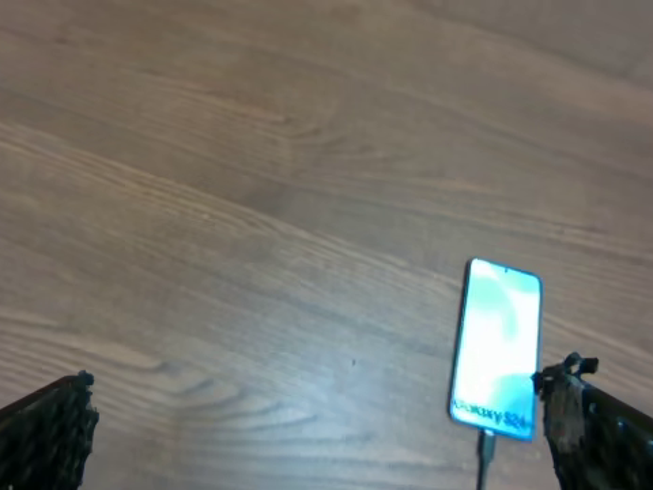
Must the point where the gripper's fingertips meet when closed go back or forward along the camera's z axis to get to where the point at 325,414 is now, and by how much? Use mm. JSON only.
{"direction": "forward", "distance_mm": 275}

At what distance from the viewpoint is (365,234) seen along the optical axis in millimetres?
443

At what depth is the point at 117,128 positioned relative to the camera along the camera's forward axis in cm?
44.1

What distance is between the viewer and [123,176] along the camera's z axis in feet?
1.382

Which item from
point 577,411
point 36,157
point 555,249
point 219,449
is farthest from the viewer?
point 555,249

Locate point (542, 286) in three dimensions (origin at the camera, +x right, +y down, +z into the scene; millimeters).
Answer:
(215, 42, 452)

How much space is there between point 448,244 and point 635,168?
277 mm

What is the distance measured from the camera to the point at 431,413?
38.7 cm

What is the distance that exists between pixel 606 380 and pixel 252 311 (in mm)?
340

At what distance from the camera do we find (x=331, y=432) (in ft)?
1.198

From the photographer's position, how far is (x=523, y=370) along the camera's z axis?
412mm

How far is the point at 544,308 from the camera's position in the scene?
447 mm

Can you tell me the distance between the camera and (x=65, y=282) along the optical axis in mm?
373

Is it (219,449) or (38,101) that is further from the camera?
(38,101)

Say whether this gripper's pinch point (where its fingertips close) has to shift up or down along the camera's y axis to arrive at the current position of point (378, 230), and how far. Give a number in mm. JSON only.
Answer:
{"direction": "up", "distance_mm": 48}

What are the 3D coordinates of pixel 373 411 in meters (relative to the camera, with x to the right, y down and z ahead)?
(0.039, 0.142, 0.378)

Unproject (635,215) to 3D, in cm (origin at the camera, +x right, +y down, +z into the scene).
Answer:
(35.0, -3.3, 51.5)

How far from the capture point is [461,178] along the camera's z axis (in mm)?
492

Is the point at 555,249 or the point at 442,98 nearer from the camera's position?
the point at 555,249

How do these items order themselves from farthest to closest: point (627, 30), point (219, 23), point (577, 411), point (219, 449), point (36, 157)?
point (627, 30) → point (219, 23) → point (36, 157) → point (219, 449) → point (577, 411)

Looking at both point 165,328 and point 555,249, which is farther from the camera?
point 555,249

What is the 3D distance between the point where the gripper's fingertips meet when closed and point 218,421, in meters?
0.292

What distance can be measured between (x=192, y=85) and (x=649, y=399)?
21.94 inches

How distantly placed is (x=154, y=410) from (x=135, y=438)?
2.4 cm

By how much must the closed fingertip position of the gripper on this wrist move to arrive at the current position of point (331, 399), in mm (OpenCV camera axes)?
(9, 97, 280)

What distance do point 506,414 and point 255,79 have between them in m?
0.425
